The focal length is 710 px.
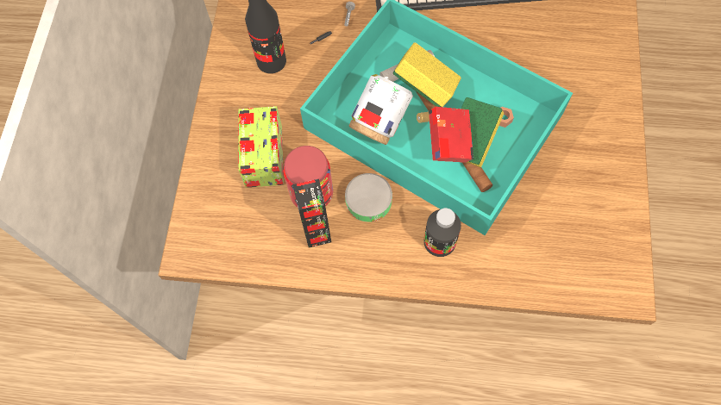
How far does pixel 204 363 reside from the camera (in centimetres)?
203.7

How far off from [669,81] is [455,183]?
1400 millimetres

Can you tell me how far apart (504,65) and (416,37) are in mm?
198

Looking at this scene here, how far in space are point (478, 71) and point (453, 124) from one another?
20.3 centimetres

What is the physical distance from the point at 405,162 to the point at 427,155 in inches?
1.70

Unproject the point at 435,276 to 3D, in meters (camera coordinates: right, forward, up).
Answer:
(0.133, 1.253, -0.129)

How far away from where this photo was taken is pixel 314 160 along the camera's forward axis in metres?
1.213

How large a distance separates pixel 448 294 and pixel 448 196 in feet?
0.561

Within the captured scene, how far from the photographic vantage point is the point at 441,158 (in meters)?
1.253

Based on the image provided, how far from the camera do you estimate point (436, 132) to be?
1.252 m

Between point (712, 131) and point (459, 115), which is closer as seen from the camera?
point (459, 115)

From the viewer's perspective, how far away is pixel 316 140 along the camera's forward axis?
1362 mm

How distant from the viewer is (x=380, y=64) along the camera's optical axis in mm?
1424

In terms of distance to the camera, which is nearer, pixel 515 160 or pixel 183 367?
pixel 515 160

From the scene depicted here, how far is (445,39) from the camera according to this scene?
1392 millimetres

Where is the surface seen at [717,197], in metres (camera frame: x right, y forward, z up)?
(1.100, 2.204, 0.015)

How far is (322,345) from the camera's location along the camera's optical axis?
2.050m

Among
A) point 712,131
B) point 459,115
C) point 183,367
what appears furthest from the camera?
point 712,131

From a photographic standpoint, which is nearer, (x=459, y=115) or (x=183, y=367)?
(x=459, y=115)

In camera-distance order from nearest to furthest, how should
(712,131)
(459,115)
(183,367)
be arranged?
(459,115) < (183,367) < (712,131)

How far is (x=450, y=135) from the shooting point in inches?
49.46

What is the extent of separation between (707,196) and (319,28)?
1415 millimetres

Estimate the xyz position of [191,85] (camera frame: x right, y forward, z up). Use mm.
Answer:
(-445, 1881, 308)
